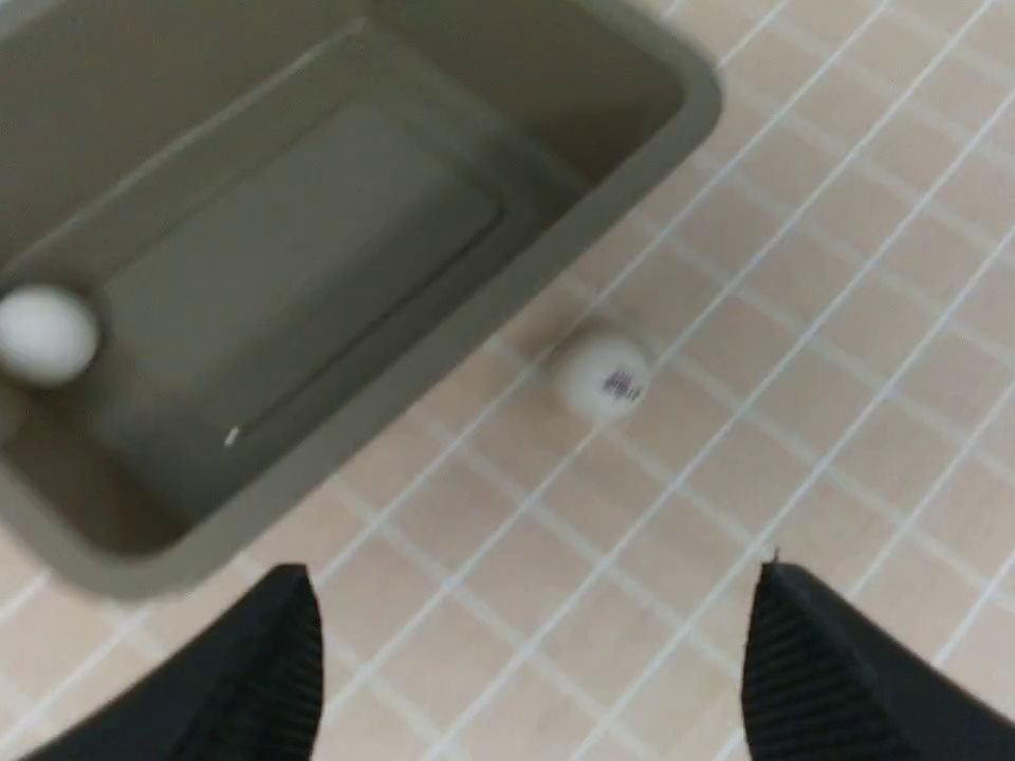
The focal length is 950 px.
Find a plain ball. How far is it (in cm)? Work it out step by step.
Location: (39, 336)
Opposite edges: (15, 379), (68, 291)
Span in the image = √((68 - 15)² + (379 - 291)²) = 103 px
True span ≈ 4.1 cm
Distance = focal length · true span / span in the image = 950 · 4.1 / 103 = 37.8 cm
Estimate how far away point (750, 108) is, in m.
0.50
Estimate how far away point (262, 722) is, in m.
0.10
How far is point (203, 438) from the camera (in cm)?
39.3
